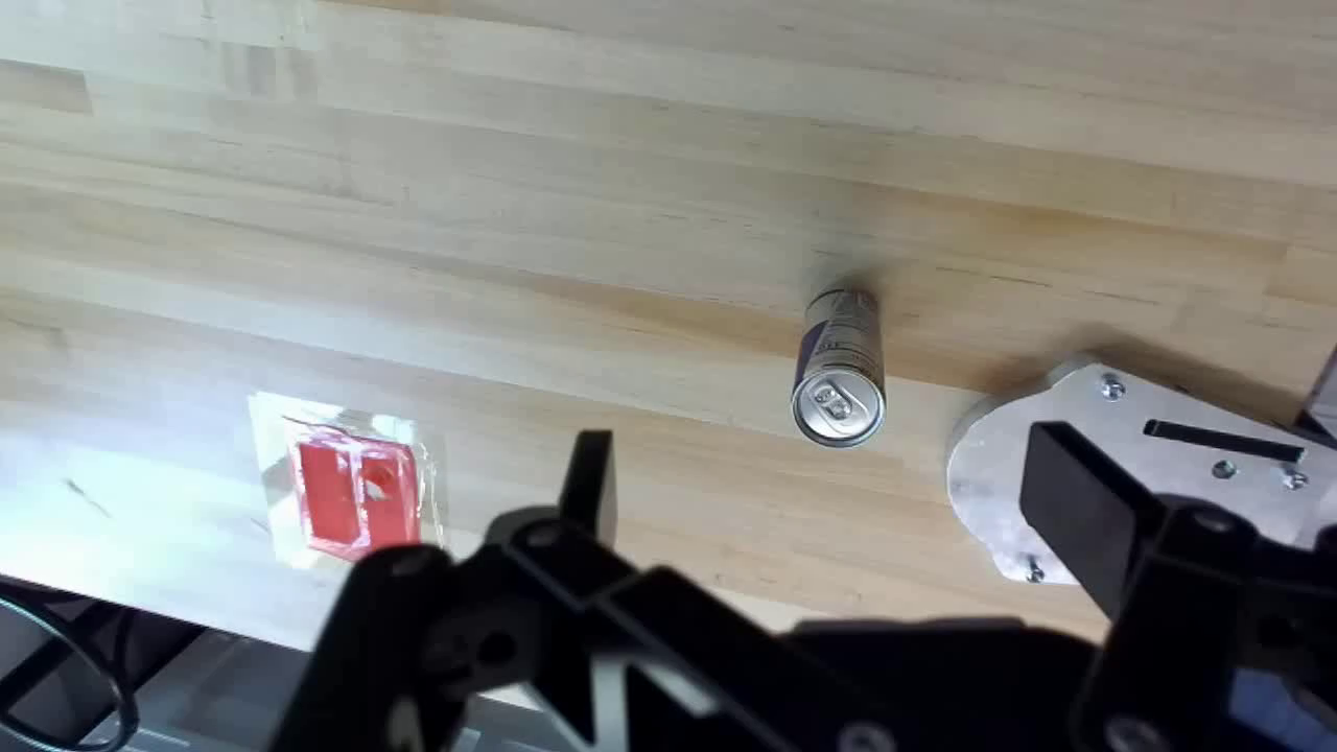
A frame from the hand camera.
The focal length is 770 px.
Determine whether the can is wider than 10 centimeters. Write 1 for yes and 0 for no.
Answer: 0
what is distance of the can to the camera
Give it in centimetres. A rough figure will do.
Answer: Around 44 centimeters.
